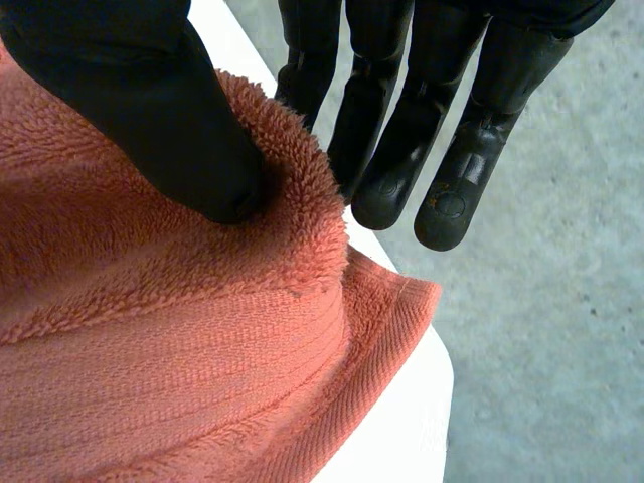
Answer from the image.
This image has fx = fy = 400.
**Question:** From the spot at x=441, y=387, how far is the spot at x=347, y=37 in centimeters? No need to be exact. Tell me briefly.
**Answer:** About 50 cm apart.

**Question:** distance camera the spot at x=347, y=37
Give it in centimeters. No need to be exact. Tell me briefly.
**Answer:** The depth is 54 cm.

**Question:** The spot at x=321, y=110 is how far from the camera in centimeters? No need to be exact. Tell me briefly.
**Answer:** The depth is 59 cm.

**Question:** What's the distance between the spot at x=557, y=385 and the spot at x=321, y=110 in centimeters? No need to be exact. Tell me briefly.
**Answer:** Straight line: 54 cm.

